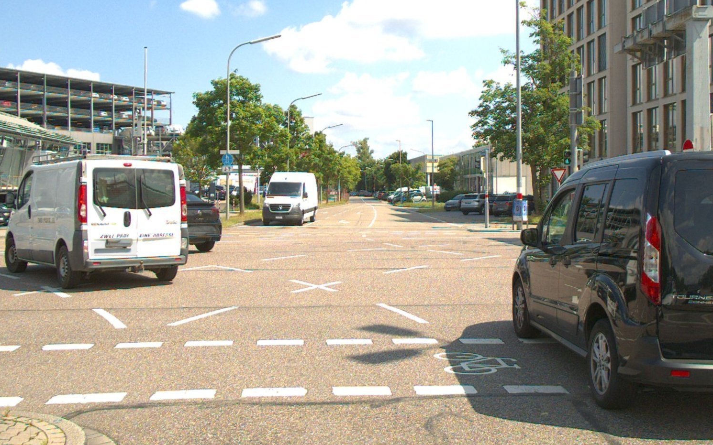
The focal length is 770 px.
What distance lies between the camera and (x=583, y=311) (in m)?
6.23

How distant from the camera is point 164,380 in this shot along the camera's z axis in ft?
21.3

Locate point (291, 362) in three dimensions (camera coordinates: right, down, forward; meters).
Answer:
(-0.59, 1.22, 7.11)

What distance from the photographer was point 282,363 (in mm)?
7073

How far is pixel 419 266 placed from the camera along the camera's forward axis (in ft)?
50.1

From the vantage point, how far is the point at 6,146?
65980mm

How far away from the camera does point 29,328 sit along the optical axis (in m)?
8.91

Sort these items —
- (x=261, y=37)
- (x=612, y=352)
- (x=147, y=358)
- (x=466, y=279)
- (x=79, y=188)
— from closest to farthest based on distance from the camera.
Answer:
(x=612, y=352), (x=147, y=358), (x=79, y=188), (x=466, y=279), (x=261, y=37)

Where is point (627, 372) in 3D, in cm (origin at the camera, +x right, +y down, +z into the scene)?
(189, 100, 535)

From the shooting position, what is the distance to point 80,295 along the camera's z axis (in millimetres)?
11587

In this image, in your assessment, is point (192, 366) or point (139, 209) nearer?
point (192, 366)

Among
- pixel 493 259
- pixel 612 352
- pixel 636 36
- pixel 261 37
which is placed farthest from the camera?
pixel 261 37

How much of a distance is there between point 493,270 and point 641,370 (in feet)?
31.7

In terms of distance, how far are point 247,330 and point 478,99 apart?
1465 inches

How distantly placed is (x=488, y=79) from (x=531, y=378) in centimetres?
4160

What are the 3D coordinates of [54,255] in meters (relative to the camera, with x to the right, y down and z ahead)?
(-4.91, 0.50, 12.78)

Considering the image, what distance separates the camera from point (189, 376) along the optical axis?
261 inches

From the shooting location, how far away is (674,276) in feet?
15.9

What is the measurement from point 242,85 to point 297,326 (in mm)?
35979

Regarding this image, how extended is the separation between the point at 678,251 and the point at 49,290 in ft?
32.6

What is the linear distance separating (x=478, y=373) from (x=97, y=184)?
723 centimetres

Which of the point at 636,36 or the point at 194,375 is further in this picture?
the point at 636,36

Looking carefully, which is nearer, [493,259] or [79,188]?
[79,188]
